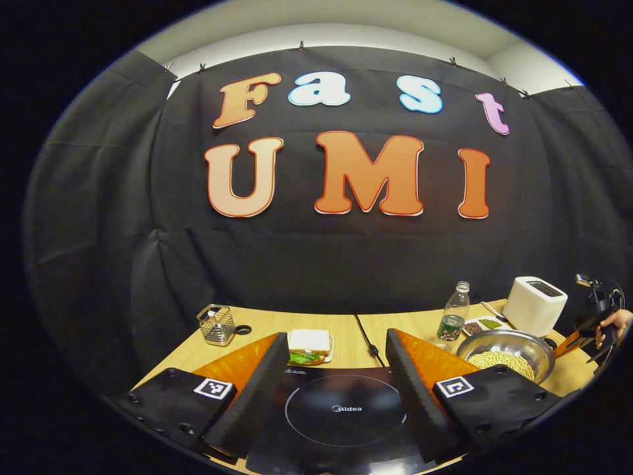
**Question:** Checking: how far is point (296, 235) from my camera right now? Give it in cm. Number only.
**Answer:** 64.9

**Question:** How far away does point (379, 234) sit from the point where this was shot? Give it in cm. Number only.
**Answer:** 61.5

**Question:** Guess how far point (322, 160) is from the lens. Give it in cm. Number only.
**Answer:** 57.7

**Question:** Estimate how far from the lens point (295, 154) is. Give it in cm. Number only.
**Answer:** 58.2

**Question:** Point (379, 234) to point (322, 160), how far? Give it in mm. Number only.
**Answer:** 302

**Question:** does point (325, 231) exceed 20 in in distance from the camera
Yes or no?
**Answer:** yes

